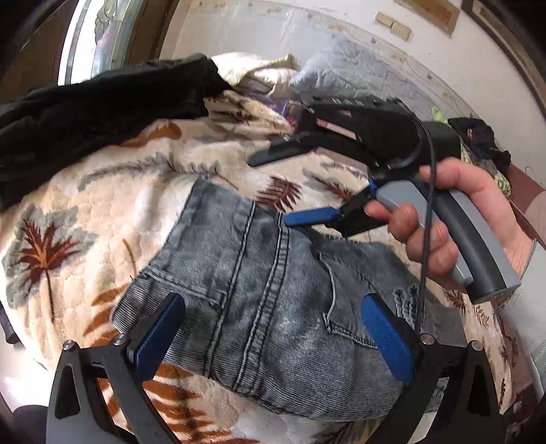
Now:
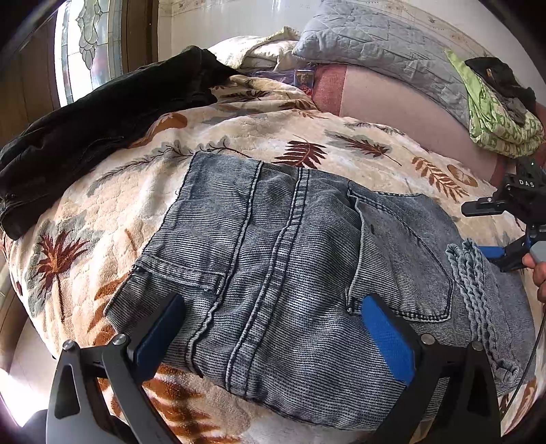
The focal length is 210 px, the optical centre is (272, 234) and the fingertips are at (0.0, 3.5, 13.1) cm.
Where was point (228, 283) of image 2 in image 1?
[229, 301]
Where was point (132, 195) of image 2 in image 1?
[127, 202]
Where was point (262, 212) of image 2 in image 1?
[255, 247]
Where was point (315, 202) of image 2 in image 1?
[297, 248]
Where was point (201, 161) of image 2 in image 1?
[203, 189]
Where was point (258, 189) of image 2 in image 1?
[252, 227]
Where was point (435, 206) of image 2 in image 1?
[389, 253]
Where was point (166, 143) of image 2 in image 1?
[161, 154]
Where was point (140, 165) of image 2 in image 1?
[133, 170]
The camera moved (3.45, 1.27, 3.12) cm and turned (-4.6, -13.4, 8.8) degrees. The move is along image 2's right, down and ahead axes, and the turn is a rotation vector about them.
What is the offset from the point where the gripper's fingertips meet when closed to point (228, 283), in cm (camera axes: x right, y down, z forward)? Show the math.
In image 1: (229, 301)
Lens distortion: small
Without the rotation = (229, 301) rotated by (4.6, 13.4, -8.8) degrees = (288, 284)
Parallax in x = 288 - 228 = 60 px
Pixels from centre = 288 - 272 = 16 px
Depth = (focal length × move right - pixels from centre × move ahead) / parallax = (210 × 3.45 - 16 × 3.12) / 60 = (724.5 - 49.92) / 60 = 674.58 / 60 = 11.2 cm
Right of the camera = (x - centre x) × depth / focal length = (228 - 272) × 11.2 / 210 = -2.3 cm
Down from the camera = (y - centre y) × depth / focal length = (283 - 234) × 11.2 / 210 = 2.6 cm
Offset = (right, down, depth) - fingertips = (-2.3, 2.6, 11.2) - (0.0, 3.5, 13.1) = (-2.3, -0.9, -1.9) cm
If I closed now, would that point be between the fingertips? maybe
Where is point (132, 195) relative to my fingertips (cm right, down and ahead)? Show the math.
In image 1: (127, 202)
Lens distortion: large, but it mostly cancels out here
Without the rotation = (127, 202) rotated by (4.6, 13.4, -8.8) degrees = (185, 206)
Parallax in x = 185 - 132 = 53 px
Pixels from centre = 185 - 272 = -87 px
Depth = (focal length × move right - pixels from centre × move ahead) / parallax = (210 × 3.45 - (-87) × 3.12) / 53 = (724.5 - (-271.44)) / 53 = 995.94 / 53 = 18.8 cm
Right of the camera ≈ -15.1 cm
Down from the camera ≈ -4.3 cm
Offset = (right, down, depth) - fingertips = (-15.1, -4.3, 18.8) - (0.0, 3.5, 13.1) = (-15.1, -7.8, 5.7) cm
If I closed now, would that point be between the fingertips? no
